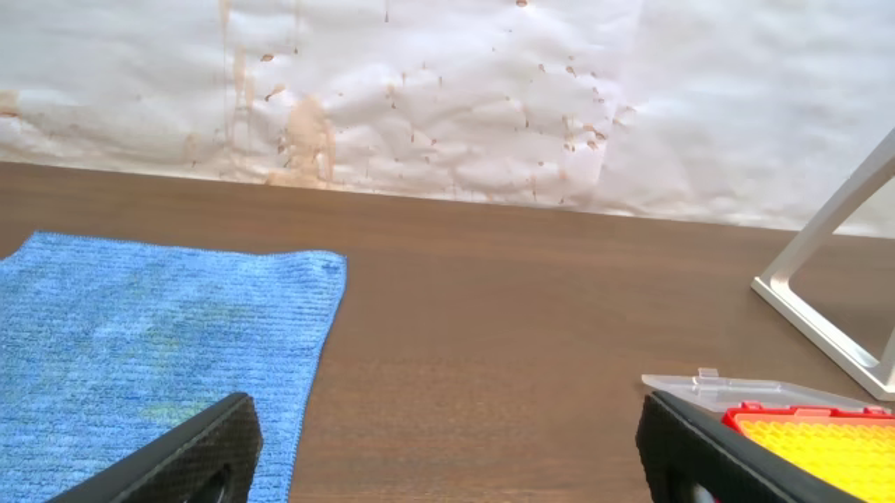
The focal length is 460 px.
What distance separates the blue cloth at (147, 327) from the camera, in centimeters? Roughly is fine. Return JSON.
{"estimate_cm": 34}
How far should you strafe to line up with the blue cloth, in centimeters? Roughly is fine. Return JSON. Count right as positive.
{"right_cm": -23}
